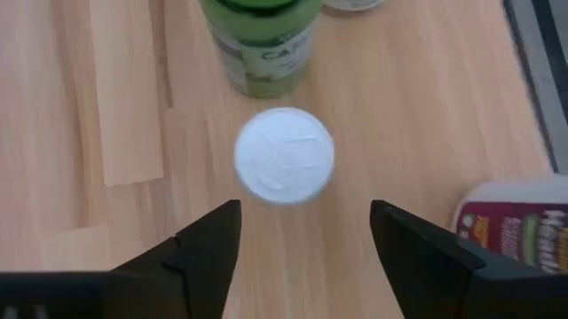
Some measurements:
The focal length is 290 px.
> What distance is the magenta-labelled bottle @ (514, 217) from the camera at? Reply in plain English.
The z-distance from the camera to the magenta-labelled bottle @ (514, 217) is 12.4cm.
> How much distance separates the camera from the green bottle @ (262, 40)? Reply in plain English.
The image puts the green bottle @ (262, 40) at a depth of 10.3cm.
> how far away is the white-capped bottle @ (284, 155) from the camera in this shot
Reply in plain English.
The distance between the camera and the white-capped bottle @ (284, 155) comes out to 9.5cm.
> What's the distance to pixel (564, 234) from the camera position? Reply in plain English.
From the lens, pixel (564, 234) is about 10.0cm away.
